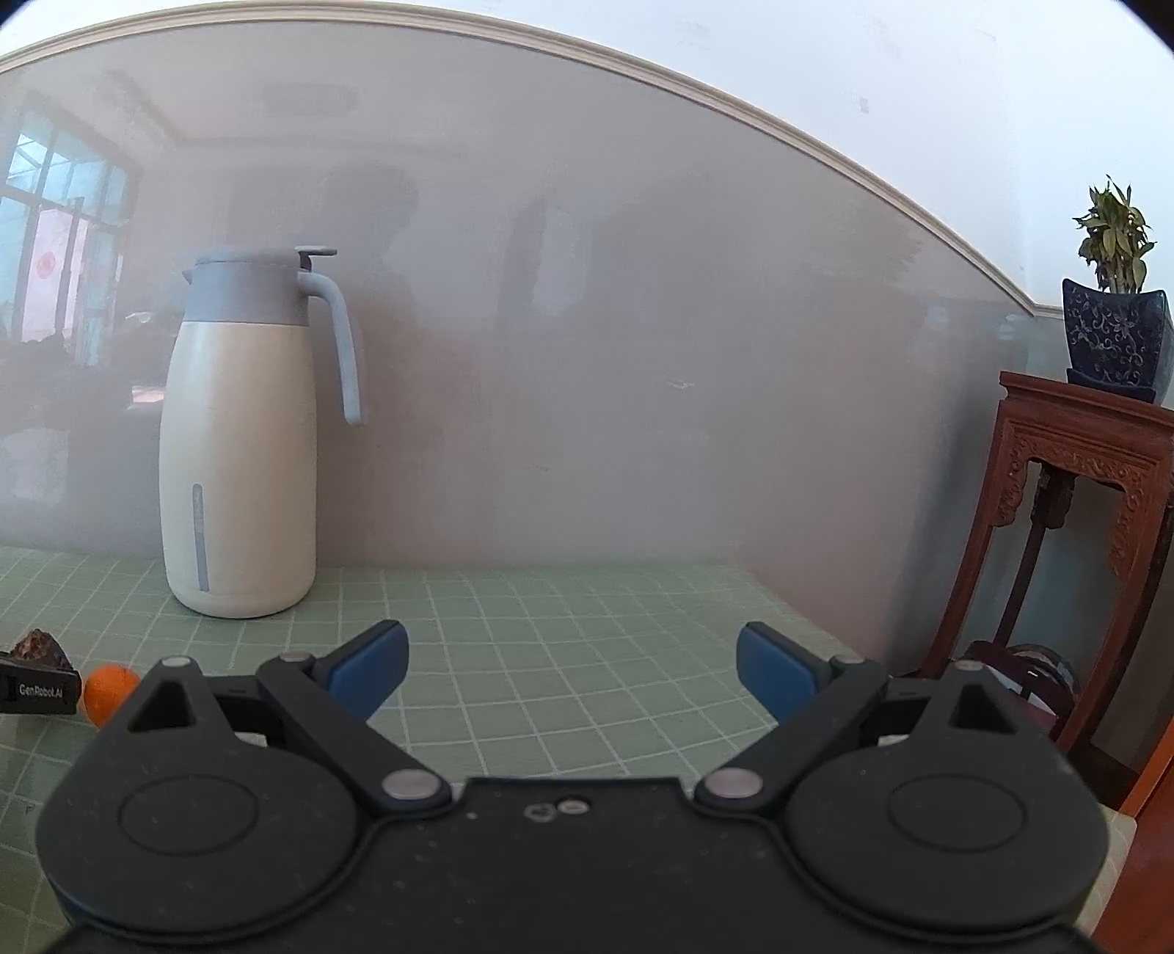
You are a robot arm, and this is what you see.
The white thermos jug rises 24.6 cm from the table.
